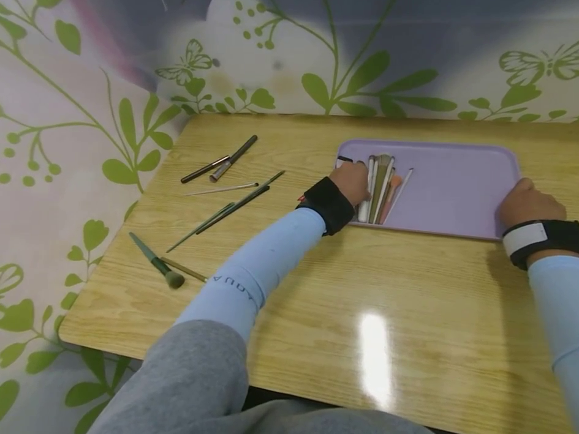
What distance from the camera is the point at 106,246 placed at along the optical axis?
546mm

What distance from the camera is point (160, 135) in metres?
0.647

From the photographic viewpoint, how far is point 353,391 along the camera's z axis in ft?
1.233

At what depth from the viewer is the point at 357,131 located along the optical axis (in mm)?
657

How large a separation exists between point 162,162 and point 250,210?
0.261m

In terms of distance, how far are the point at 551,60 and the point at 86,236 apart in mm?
748

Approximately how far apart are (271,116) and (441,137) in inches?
14.53

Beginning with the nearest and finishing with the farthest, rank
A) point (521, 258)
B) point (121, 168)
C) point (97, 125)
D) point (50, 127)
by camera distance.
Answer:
point (521, 258)
point (50, 127)
point (97, 125)
point (121, 168)

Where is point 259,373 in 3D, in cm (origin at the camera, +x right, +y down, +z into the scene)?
(-3.9, 22.0, 38.9)

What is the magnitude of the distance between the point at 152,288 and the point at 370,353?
34.1 centimetres

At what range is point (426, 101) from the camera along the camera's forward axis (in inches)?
21.61

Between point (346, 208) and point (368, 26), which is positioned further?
point (368, 26)

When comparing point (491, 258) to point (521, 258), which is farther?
point (491, 258)

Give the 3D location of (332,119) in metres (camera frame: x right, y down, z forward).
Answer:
(0.096, -0.245, 0.695)

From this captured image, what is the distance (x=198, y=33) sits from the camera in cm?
55.3

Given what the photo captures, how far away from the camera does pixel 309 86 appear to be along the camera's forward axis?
23.11 inches

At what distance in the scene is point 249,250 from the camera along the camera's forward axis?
12.83 inches

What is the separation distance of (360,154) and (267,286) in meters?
0.383

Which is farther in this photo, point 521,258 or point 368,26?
point 368,26

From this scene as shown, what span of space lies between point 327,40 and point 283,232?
372mm

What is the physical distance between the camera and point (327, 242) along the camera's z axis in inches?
19.86

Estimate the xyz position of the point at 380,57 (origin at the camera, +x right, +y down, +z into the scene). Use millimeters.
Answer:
(146, -285, 495)

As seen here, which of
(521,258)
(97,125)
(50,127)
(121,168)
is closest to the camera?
(521,258)
